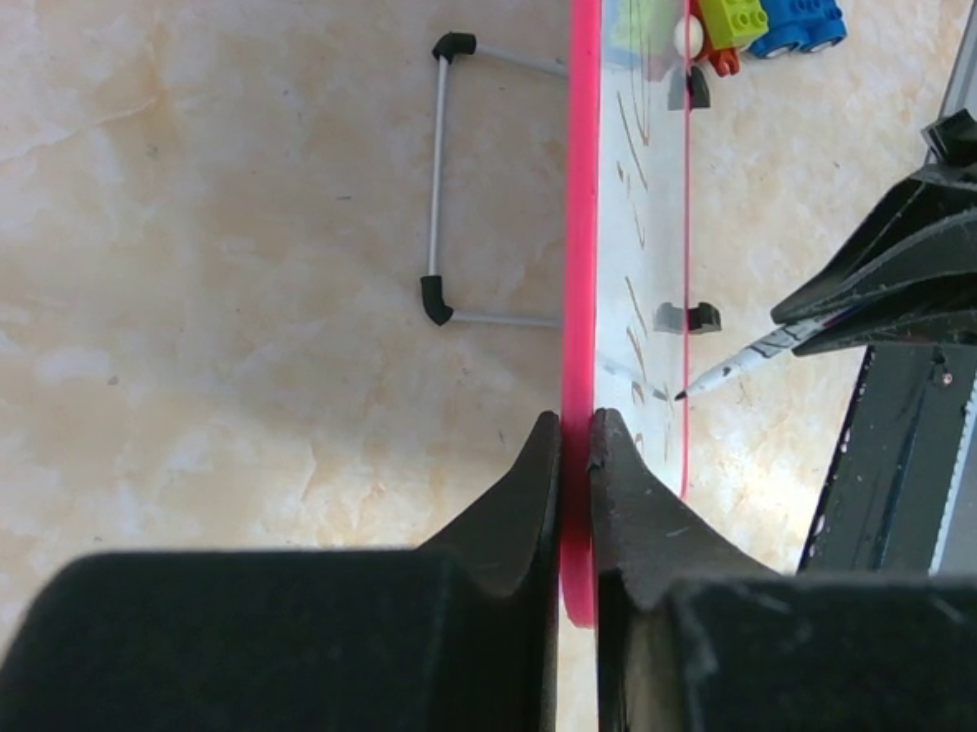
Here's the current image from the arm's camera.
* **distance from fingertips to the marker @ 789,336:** 174 millimetres.
